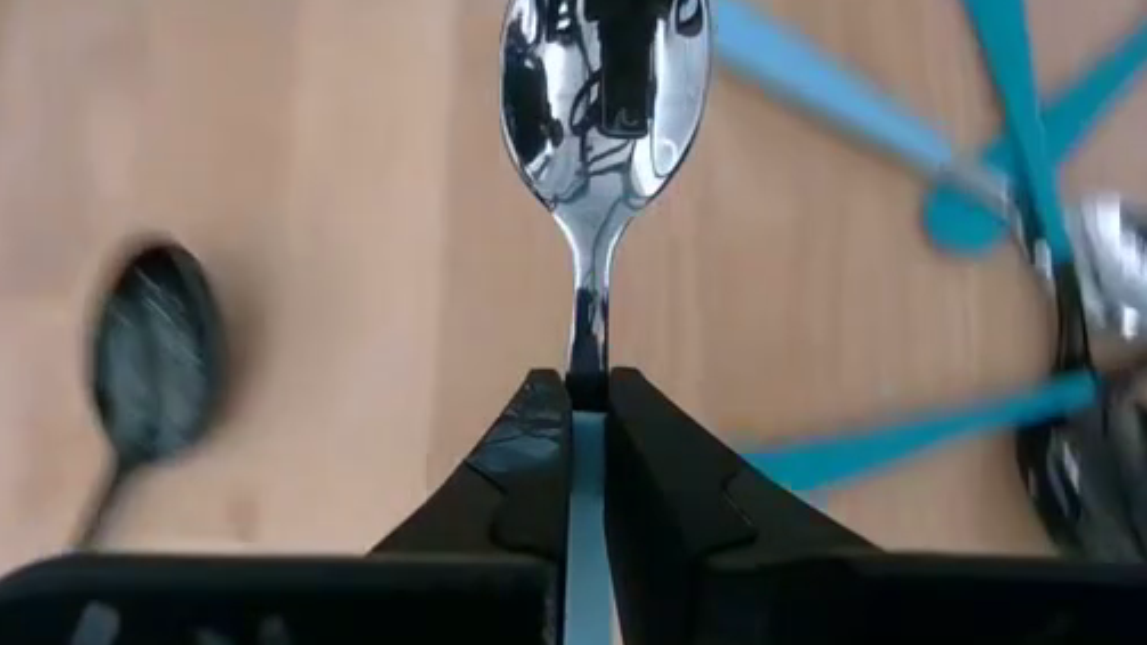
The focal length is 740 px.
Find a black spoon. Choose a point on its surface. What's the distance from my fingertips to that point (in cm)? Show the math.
Where the fingertips would meet: pixel (574, 416), depth ≈ 11.0 cm
Black spoon: pixel (158, 352), depth ≈ 18.9 cm
Forward = object depth - fingertip depth = 18.9 - 11.0 = 7.9 cm
Right of the fingertips ≈ -9.9 cm
Down from the fingertips ≈ -0.2 cm
Straight-line distance = sqrt(forward^2 + right^2 + down^2) = sqrt(7.9^2 + (-9.9)^2 + (-0.2)^2) = 12.7 cm
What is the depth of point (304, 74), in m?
0.21
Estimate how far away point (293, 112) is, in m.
0.21
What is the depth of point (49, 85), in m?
0.22
